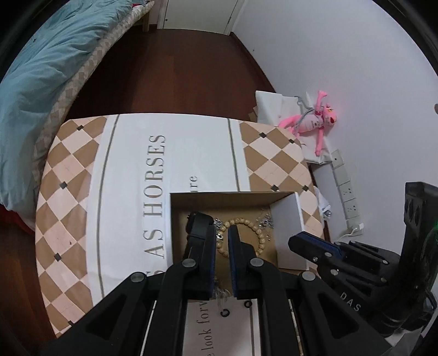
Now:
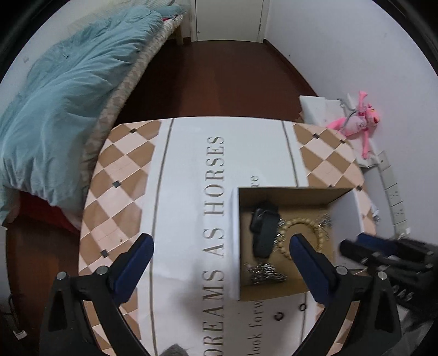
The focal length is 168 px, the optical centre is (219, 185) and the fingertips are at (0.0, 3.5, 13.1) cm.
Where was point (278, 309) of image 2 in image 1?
[223, 306]
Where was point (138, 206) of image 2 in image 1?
[83, 208]
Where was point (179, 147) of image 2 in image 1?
[121, 146]
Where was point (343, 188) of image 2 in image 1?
[284, 192]
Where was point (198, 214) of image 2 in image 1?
[139, 215]
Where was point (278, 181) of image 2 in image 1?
[217, 181]
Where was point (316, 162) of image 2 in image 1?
[260, 162]
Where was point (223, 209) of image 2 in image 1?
[161, 211]
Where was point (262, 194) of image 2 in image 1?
[198, 198]
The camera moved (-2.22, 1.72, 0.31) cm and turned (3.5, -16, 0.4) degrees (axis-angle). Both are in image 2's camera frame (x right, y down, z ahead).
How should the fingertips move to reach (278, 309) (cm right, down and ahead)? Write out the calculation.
Match in image 1: (223, 306)
Lens distortion: too large to triangulate
Depth ≈ 18.3 cm
Right of the camera ≈ 8.4 cm
Down from the camera ≈ 17.7 cm
Offset = (right, down, depth) - fingertips = (8.4, 17.7, 18.3) - (0.0, 3.5, 13.1) = (8.4, 14.2, 5.2) cm
Between the fingers? no
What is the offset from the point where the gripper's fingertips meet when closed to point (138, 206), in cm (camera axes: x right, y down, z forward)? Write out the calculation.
Match in image 1: (83, 208)
Lens distortion: too large to triangulate
Depth ≈ 23.9 cm
Right of the camera ≈ -12.6 cm
Down from the camera ≈ 3.3 cm
Offset = (right, down, depth) - fingertips = (-12.6, 3.3, 23.9) - (0.0, 3.5, 13.1) = (-12.6, -0.2, 10.8) cm
Between the fingers? no
